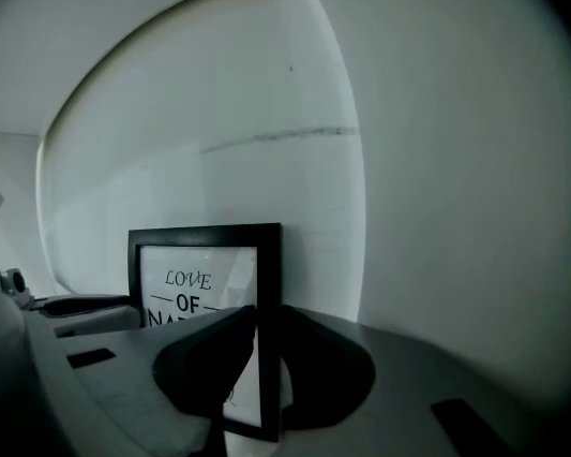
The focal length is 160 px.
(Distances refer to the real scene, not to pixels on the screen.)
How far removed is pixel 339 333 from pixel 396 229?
0.076 m

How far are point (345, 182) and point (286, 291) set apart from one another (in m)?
0.085

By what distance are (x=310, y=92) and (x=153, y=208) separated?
0.530 feet

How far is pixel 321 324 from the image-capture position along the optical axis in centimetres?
7.8

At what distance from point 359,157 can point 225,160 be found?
9.2 cm

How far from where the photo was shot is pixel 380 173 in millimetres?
96

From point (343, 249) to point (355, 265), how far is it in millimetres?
14

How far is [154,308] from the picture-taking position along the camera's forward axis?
11.8cm

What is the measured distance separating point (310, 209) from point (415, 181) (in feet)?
0.248

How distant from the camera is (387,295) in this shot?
4.17 inches

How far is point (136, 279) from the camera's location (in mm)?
119

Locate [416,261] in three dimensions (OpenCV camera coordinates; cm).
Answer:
(9.4, 2.3, 10.1)

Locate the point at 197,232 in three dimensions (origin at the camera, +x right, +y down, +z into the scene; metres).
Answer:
(-0.069, 0.003, 0.116)

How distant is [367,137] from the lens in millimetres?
94

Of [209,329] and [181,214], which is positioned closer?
[209,329]

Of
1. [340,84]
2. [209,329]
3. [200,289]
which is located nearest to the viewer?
[209,329]

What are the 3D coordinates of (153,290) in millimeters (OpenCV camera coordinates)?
(-122, 59, 118)

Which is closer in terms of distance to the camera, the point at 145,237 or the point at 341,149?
the point at 341,149

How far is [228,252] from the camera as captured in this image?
0.115 m

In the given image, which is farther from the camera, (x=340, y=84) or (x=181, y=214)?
(x=181, y=214)

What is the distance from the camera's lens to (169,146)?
0.110 metres

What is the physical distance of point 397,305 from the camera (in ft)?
0.346

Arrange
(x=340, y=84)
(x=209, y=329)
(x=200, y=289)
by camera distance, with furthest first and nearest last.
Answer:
(x=200, y=289) → (x=340, y=84) → (x=209, y=329)
